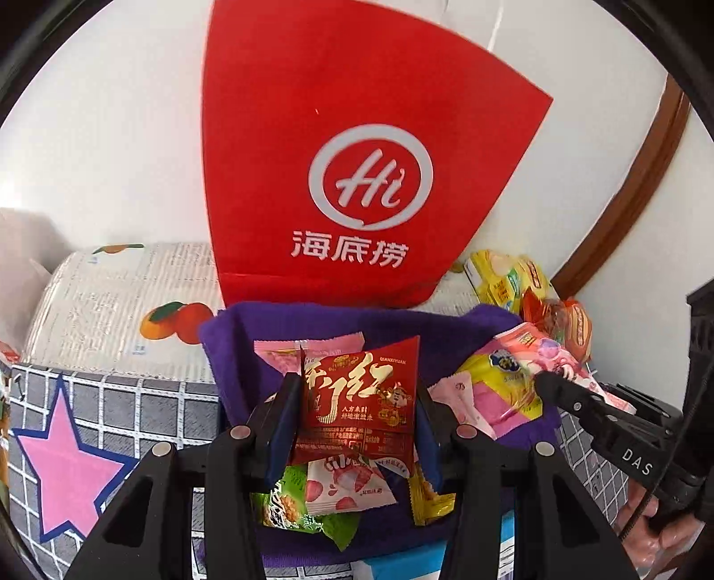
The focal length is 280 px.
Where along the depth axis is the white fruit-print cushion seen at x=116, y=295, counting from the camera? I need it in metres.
0.225
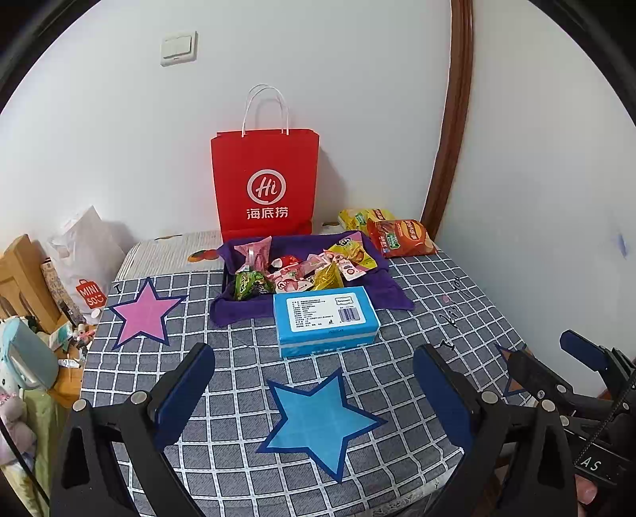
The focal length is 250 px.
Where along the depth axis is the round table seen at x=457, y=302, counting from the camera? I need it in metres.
0.486
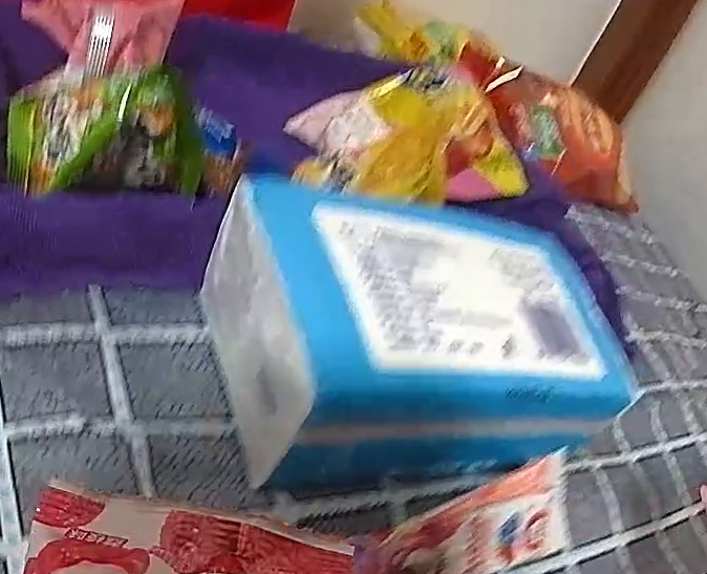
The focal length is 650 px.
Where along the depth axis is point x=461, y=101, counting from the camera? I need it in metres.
0.377
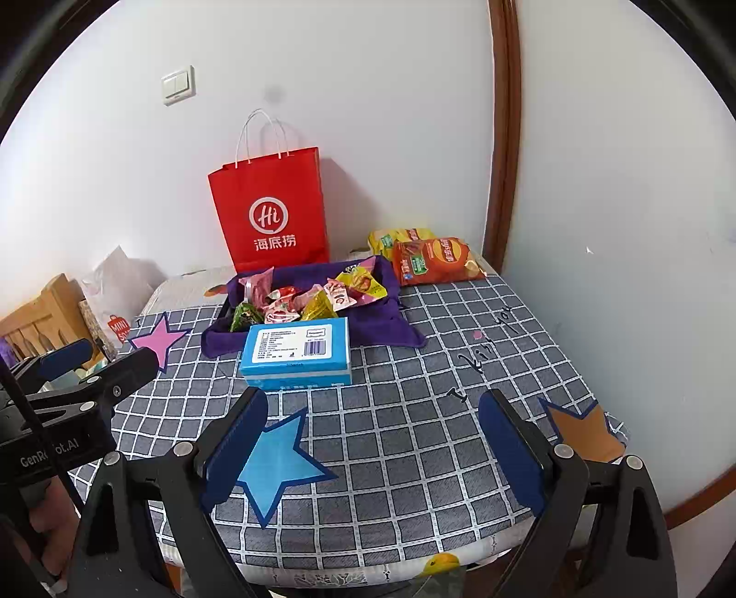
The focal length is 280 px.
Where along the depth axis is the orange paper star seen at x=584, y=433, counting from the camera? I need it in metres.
0.293
